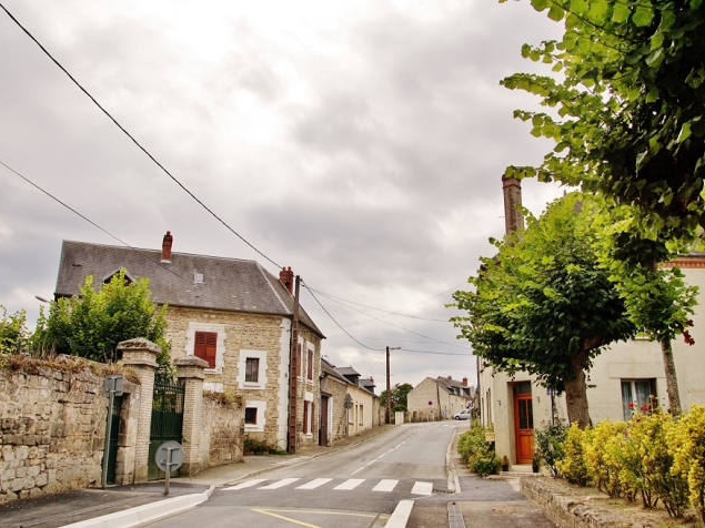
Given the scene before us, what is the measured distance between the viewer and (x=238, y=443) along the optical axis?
18.3m

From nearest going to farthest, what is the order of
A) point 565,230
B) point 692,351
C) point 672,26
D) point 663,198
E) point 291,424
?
1. point 672,26
2. point 663,198
3. point 565,230
4. point 692,351
5. point 291,424

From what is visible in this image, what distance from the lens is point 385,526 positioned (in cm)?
763

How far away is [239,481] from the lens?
46.0 ft

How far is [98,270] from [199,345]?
6.28 meters

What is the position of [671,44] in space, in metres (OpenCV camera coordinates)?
(1.69, -1.16, 3.00)

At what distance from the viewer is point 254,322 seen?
26.2 metres

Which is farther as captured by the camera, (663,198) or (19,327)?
(19,327)

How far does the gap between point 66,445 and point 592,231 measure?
32.5 feet

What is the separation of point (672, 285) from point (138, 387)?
10.5 meters

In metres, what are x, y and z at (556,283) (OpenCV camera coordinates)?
(3.51, 0.34, 9.73)

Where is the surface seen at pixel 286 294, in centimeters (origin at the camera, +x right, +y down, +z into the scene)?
(-344, 161, 3008)

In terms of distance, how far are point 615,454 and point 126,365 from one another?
33.4ft

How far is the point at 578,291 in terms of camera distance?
31.1 feet

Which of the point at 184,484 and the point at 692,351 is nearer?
the point at 184,484

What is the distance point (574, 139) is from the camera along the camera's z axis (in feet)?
14.0

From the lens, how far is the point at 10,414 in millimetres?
8675

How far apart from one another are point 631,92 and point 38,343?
62.0ft

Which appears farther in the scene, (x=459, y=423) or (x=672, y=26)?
(x=459, y=423)

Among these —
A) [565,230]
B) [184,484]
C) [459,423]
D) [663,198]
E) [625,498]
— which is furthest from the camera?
[459,423]

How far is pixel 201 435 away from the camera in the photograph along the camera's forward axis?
15131mm

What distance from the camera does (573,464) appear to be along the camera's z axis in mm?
8595

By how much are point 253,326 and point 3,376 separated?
17614 mm
